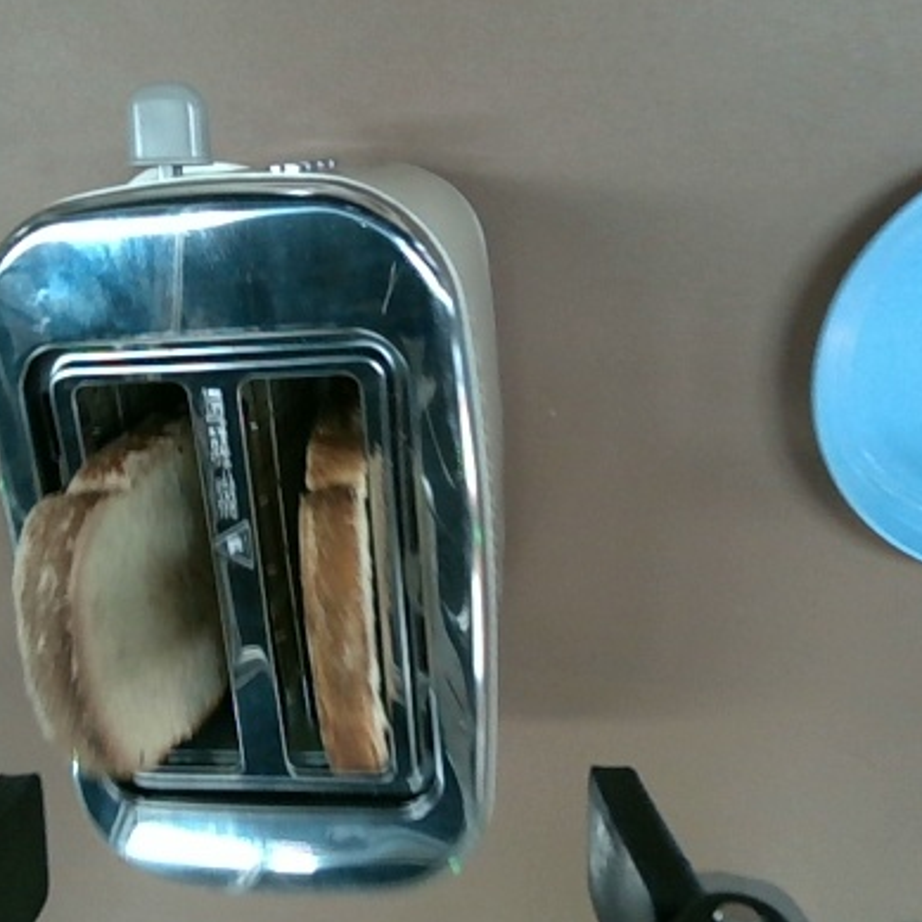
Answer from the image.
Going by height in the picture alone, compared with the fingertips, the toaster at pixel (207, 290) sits higher.
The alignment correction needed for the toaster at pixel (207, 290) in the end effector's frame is 38 millimetres to the left and 96 millimetres up.
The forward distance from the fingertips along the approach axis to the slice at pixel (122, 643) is 105 millimetres.
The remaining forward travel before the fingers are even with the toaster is 102 millimetres.
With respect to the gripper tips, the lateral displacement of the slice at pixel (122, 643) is 66 millimetres to the left.
